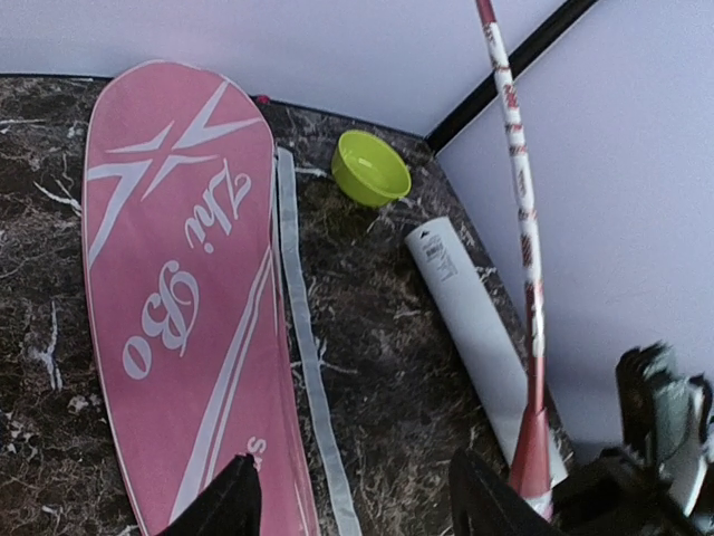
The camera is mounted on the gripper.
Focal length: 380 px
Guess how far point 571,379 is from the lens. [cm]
about 58.7 centimeters
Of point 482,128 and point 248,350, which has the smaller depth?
point 248,350
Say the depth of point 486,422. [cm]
about 43.0 centimeters
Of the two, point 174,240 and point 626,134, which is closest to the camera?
point 174,240
